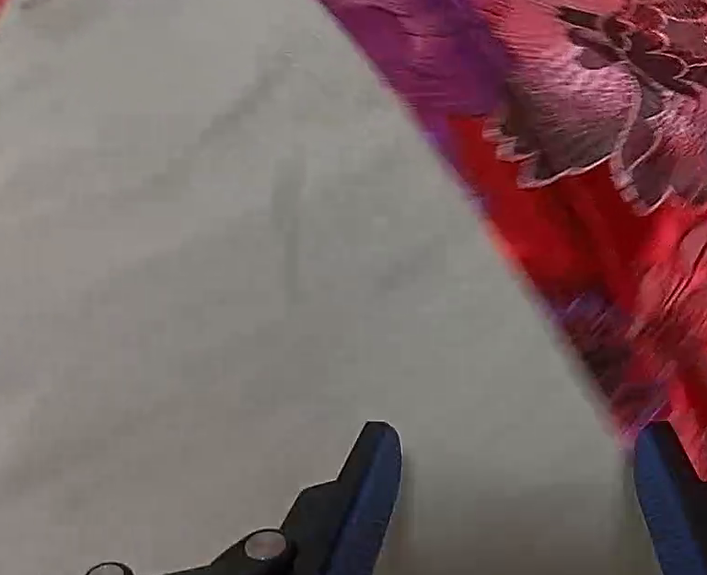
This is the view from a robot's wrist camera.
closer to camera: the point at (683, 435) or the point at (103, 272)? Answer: point at (683, 435)
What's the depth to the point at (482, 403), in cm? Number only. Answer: 11.1
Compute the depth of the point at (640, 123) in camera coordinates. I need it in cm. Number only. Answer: 11.9
